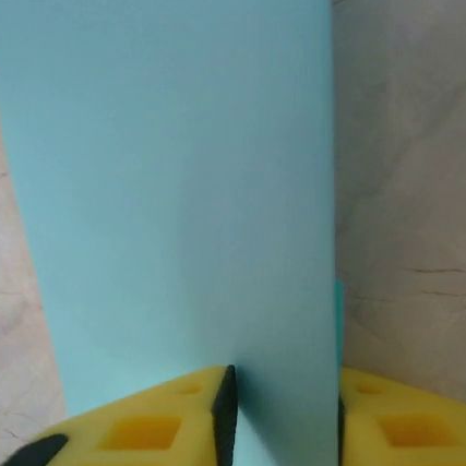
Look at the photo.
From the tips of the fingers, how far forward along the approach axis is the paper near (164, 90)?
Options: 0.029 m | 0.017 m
0.017 m

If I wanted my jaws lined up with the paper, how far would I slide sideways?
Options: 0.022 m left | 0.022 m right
0.022 m left

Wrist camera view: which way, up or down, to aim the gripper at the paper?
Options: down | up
up

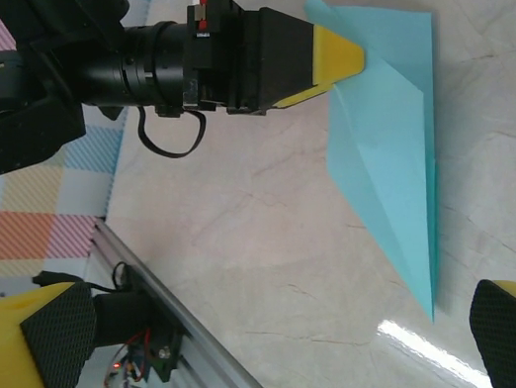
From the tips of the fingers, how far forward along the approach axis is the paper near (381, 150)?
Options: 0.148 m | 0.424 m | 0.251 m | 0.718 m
0.148 m

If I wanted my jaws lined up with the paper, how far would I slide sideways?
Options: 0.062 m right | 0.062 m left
0.062 m right

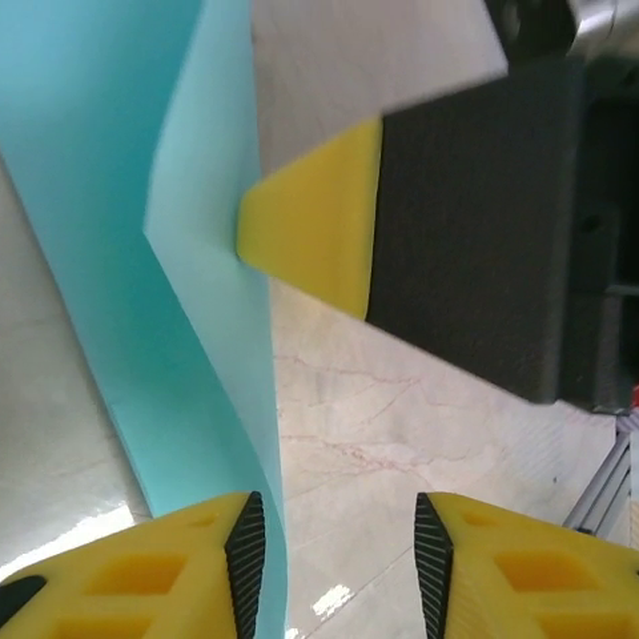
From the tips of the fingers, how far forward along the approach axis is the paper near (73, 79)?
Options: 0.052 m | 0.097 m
0.052 m

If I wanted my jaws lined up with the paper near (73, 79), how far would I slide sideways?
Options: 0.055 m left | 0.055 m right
0.055 m left

